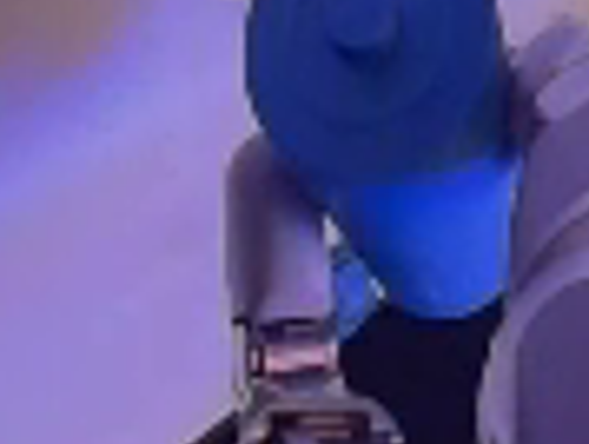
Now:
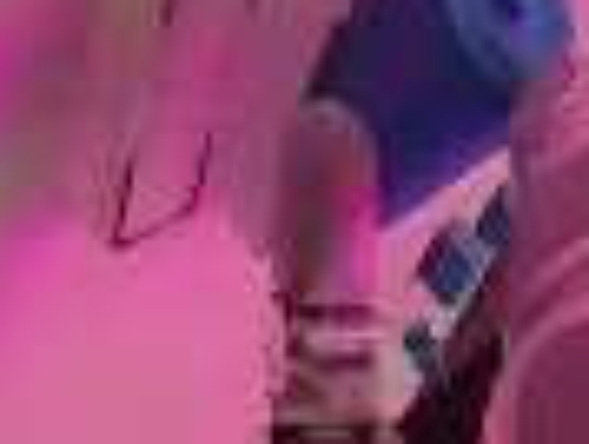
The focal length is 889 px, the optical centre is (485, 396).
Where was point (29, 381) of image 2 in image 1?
[131, 118]
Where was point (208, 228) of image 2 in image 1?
hidden
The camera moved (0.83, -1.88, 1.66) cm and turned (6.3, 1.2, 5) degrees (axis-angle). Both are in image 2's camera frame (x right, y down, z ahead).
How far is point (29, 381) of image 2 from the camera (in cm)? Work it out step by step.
Match in image 1: (131, 118)
Lens distortion: too large to triangulate
Estimated depth ≈ 16.5 cm
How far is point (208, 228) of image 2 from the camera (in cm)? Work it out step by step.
Match in image 1: hidden, so can't triangulate
Estimated depth ≈ 18.7 cm
